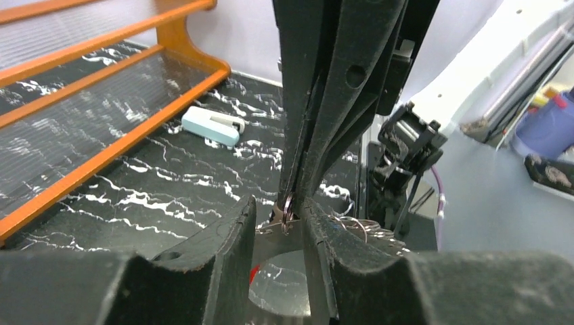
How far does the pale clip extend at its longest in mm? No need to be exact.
104
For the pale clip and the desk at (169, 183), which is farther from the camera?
pale clip
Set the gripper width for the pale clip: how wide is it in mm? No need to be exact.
53
